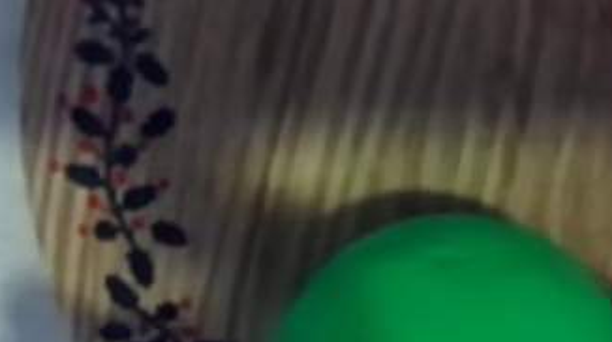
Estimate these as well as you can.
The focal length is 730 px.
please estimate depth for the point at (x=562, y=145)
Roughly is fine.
0.15 m

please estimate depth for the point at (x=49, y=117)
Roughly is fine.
0.15 m

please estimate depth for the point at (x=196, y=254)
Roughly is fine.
0.16 m

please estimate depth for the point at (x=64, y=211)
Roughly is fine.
0.16 m

